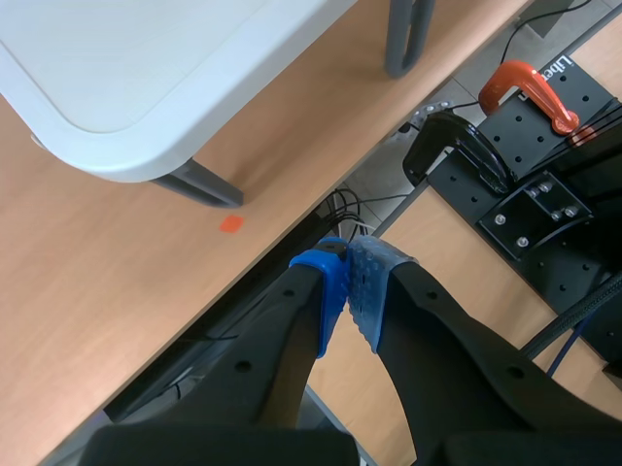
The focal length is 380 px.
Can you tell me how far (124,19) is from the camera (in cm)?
22.1

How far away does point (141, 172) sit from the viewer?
0.224 meters

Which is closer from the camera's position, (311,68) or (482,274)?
(482,274)

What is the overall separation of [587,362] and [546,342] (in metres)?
0.059

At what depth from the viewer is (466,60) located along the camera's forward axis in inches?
16.98

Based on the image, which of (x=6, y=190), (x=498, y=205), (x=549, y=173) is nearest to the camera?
(x=549, y=173)

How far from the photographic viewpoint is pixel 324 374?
1.304ft

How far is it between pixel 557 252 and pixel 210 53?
359 mm

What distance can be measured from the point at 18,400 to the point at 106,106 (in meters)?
0.426

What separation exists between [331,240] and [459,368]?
6.3 centimetres

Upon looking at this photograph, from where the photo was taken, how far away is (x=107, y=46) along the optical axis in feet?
0.724

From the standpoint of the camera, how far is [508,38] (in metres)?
1.083

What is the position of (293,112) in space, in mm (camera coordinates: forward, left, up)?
(440, 25, 149)

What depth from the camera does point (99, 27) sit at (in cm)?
22.2

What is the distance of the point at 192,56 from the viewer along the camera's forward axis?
0.216 m

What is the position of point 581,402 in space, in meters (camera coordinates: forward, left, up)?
(0.060, -0.043, -0.026)

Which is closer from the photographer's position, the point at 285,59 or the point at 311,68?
the point at 285,59

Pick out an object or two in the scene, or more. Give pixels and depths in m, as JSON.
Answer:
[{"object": "orange clamp", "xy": [529, 87], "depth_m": 0.380}]
